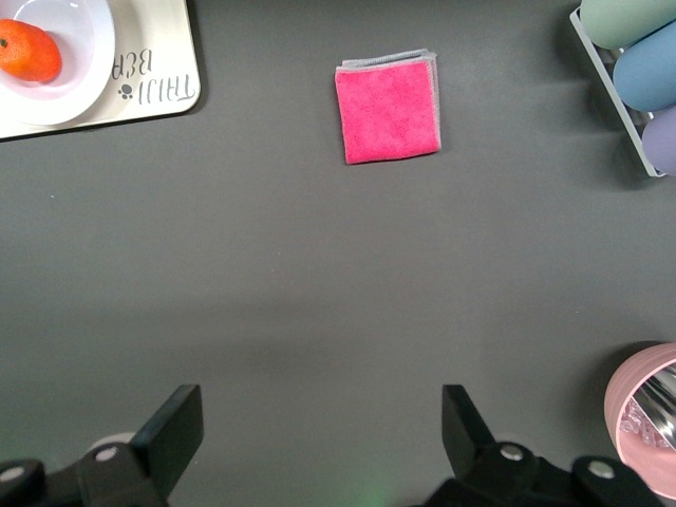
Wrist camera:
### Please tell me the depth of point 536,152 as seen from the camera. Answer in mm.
511 mm.

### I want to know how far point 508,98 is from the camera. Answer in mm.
502 mm.

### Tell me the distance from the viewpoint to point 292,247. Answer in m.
0.568 m.

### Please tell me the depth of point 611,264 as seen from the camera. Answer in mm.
530 mm.

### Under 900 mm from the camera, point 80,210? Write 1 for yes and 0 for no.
1

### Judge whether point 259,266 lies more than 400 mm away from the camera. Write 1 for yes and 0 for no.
1

